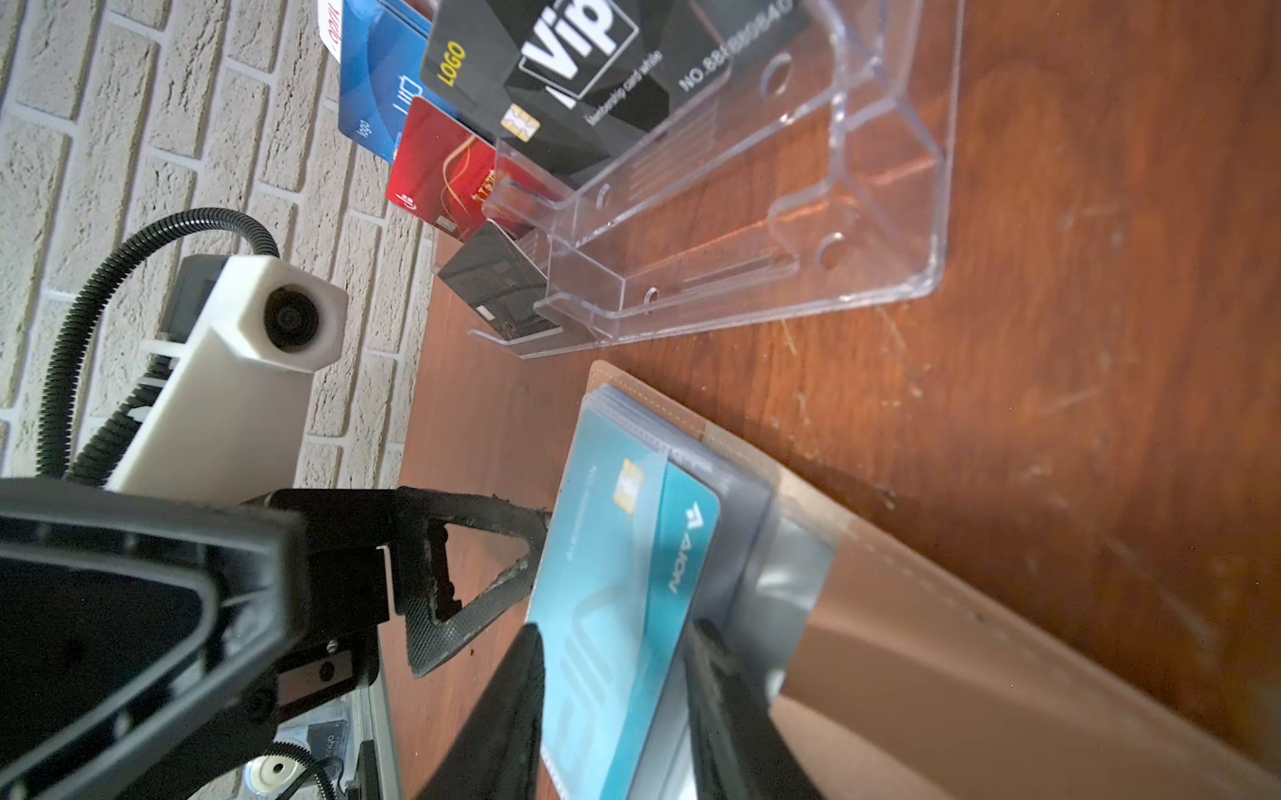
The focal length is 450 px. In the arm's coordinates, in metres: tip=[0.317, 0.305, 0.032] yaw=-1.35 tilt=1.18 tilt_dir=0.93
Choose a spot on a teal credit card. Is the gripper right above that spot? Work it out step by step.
Teal credit card: pixel (634, 521)
Spot straight below the gripper: (646, 640)
Error right in the image ≈ -0.002 m
Error up in the image ≈ 0.024 m
Image right, in the arm's axes = (cos(yaw), sin(yaw)) = (cos(-1.35), sin(-1.35)) = (0.219, -0.976)
Image up, in the arm's axes = (-sin(yaw), cos(yaw)) = (0.976, 0.219)
Move = error right × image right + error up × image up = -0.002 × (0.219, -0.976) + 0.024 × (0.976, 0.219) = (0.023, 0.007) m
Goal = tip + move = (0.317, 0.305) + (0.023, 0.007) = (0.340, 0.312) m
Length of the move = √(0.023² + 0.007²) = 0.024 m
Lined up (within 0.02 m)? 0.024 ≥ 0.02, so no
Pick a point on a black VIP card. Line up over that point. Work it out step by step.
Black VIP card: pixel (491, 273)
Spot straight below the gripper: (646, 640)
Error right in the image ≈ -0.073 m
Error up in the image ≈ 0.117 m
Image right, in the arm's axes = (cos(yaw), sin(yaw)) = (cos(-1.35), sin(-1.35)) = (0.219, -0.976)
Image up, in the arm's axes = (-sin(yaw), cos(yaw)) = (0.976, 0.219)
Move = error right × image right + error up × image up = -0.073 × (0.219, -0.976) + 0.117 × (0.976, 0.219) = (0.098, 0.097) m
Goal = tip + move = (0.317, 0.305) + (0.098, 0.097) = (0.415, 0.402) m
Length of the move = √(0.098² + 0.097²) = 0.138 m
Lined up to begin with (within 0.02 m)? 0.138 ≥ 0.02, so no
